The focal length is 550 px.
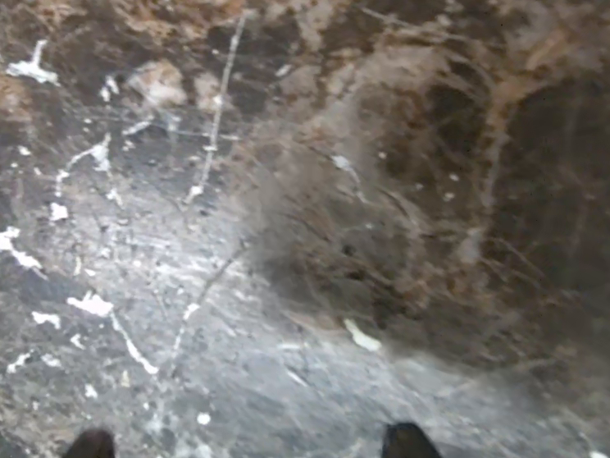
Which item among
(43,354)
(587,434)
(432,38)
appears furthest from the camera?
(43,354)

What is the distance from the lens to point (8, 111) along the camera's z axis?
140 mm

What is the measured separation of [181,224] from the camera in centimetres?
14.1

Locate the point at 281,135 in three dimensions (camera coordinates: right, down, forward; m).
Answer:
(-0.006, -0.021, 0.131)

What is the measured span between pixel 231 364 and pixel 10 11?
104 millimetres

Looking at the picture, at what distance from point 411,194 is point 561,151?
0.104ft

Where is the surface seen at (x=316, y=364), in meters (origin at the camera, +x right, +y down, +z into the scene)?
(0.002, 0.031, 0.146)

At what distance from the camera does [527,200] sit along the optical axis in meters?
0.126

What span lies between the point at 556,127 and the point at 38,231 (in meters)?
0.131

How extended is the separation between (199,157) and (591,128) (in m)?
0.087

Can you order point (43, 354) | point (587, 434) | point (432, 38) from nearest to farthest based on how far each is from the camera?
point (432, 38) → point (587, 434) → point (43, 354)

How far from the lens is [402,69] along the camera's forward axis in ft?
0.401

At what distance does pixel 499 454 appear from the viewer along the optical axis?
145mm

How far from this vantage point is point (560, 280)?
0.130 metres

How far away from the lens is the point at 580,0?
0.113 meters

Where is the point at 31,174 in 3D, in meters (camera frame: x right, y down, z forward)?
(-0.075, -0.014, 0.145)

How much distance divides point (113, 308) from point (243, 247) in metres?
0.042

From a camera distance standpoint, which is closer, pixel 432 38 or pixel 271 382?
pixel 432 38

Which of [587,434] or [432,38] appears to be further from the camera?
[587,434]

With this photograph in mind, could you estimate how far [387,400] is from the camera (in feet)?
0.477

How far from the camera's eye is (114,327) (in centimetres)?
15.3

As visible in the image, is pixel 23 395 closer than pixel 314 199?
No
